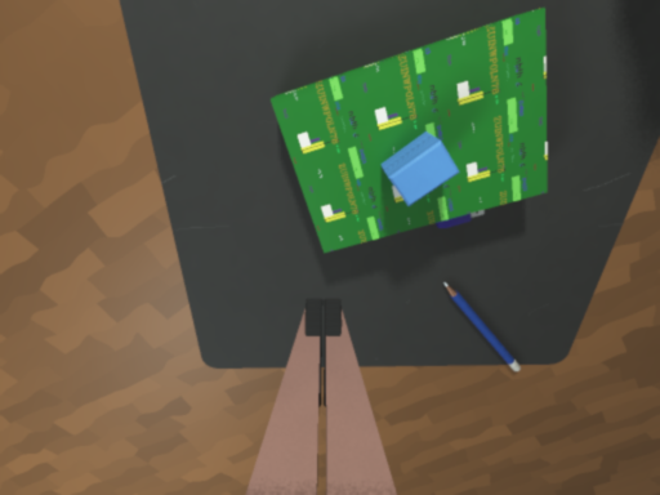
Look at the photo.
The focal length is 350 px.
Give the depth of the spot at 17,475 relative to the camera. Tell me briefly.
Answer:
That's 465 mm.
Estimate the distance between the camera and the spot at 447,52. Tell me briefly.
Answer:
I'd estimate 215 mm.
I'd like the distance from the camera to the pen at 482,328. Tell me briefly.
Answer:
Maybe 350 mm.
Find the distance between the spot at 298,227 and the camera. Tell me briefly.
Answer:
Somewhere near 305 mm.
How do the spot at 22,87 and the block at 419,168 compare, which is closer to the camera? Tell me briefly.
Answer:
The closer one is the block at 419,168.
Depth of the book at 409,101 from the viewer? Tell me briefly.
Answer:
The book at 409,101 sits about 227 mm away.
